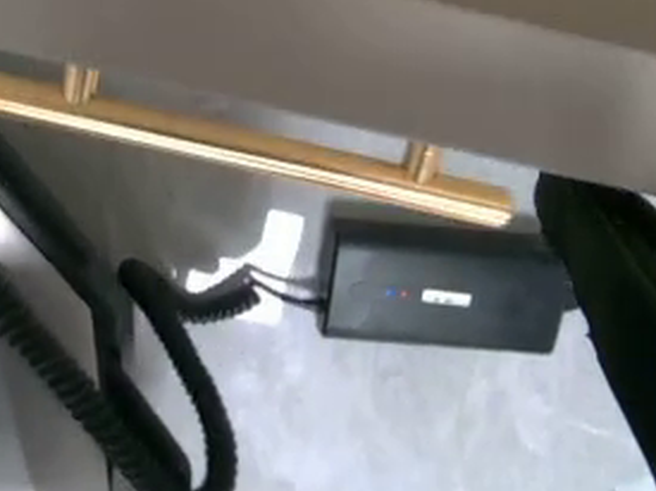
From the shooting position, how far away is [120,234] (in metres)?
0.71

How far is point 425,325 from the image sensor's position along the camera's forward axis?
750 millimetres

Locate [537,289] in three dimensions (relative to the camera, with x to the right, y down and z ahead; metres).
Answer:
(0.186, 0.038, 0.754)

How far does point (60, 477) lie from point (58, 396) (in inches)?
2.70

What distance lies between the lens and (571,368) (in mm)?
821

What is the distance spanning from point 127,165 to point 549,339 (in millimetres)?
424

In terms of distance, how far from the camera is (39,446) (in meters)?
0.47

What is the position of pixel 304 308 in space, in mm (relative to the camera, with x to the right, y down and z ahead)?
(-26, 59, 754)

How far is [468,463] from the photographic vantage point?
2.813ft

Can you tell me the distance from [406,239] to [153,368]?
254 millimetres

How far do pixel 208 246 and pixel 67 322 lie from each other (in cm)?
28.6

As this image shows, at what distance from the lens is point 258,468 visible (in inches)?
32.57

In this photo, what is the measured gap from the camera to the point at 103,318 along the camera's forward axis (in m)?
0.47

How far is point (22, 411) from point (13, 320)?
0.07 metres

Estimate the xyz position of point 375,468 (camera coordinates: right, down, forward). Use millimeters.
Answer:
(45, 231, 848)

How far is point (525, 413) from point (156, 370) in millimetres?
390

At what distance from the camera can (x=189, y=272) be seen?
0.73 m

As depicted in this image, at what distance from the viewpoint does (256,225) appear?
72.1 cm
